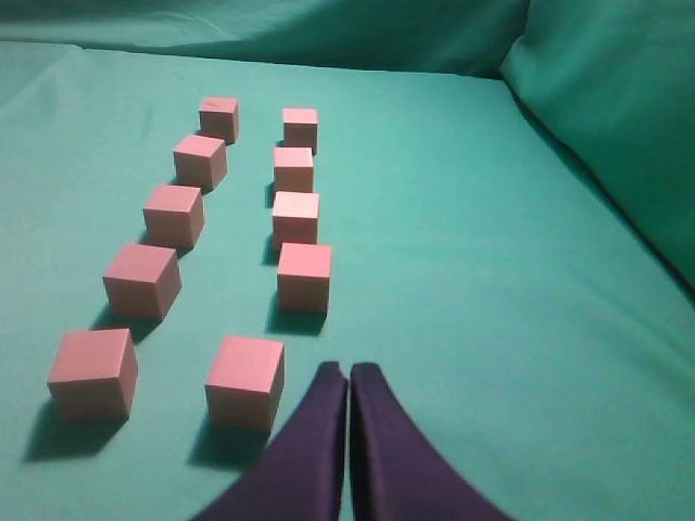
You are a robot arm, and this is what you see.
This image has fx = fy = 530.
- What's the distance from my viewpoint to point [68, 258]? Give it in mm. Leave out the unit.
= 330
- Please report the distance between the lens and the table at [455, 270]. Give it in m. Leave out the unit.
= 0.350
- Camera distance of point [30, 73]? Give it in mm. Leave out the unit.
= 576
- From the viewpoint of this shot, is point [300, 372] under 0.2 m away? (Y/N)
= N
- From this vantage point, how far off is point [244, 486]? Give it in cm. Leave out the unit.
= 7.1
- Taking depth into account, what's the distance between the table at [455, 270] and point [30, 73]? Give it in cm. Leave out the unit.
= 51.0
